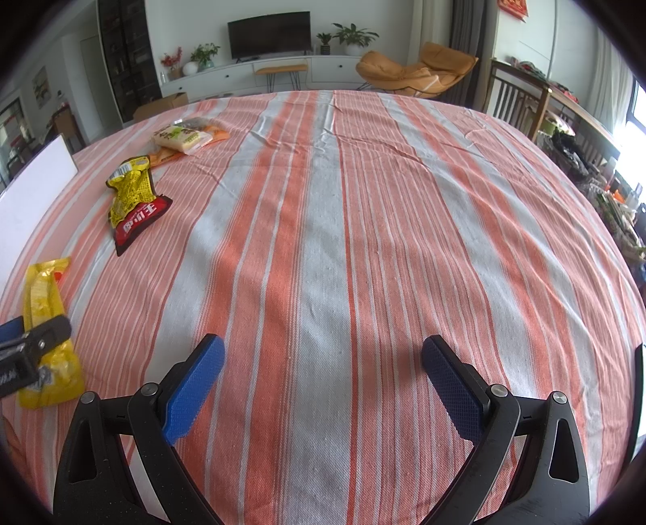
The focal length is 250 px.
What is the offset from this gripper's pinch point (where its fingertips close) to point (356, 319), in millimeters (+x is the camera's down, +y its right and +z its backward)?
(-9, 19, -1)

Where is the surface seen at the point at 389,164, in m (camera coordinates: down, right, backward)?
(-0.099, 0.067, -0.217)

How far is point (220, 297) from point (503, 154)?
39.7 cm

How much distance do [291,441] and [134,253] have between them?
0.17 m

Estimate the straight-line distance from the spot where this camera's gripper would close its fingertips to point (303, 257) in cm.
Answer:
5.1

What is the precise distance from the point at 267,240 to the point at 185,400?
11.4 cm

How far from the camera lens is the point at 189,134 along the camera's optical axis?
238mm

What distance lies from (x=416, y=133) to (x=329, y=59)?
7.825 feet

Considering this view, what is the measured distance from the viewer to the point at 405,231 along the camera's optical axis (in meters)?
0.17

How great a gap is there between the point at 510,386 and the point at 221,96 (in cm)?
292.5

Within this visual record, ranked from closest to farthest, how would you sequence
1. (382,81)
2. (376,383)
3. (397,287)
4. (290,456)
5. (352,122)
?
(290,456), (376,383), (397,287), (352,122), (382,81)

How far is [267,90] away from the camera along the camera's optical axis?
2.03 meters

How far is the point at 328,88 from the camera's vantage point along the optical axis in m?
2.01

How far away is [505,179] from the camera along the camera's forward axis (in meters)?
0.22

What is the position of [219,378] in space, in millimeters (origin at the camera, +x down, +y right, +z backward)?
(56, -51, -111)

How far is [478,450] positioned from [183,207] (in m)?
0.23

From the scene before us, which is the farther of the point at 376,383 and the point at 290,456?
the point at 376,383

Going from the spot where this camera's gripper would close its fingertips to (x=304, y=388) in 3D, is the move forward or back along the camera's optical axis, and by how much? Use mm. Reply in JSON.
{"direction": "back", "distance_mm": 20}

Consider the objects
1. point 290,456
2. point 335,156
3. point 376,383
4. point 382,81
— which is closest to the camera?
point 290,456

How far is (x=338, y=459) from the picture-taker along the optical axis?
8.9cm

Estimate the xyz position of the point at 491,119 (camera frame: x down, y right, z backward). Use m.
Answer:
(-0.324, 0.373, -0.369)

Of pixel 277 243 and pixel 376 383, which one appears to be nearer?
pixel 376 383

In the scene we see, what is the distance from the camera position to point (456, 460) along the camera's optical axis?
0.270 feet

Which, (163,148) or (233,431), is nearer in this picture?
(233,431)

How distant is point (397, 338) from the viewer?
0.12 metres

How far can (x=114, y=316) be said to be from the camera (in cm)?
12.4

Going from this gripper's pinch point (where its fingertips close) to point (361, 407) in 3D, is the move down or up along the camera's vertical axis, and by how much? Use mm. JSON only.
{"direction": "down", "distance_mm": 30}
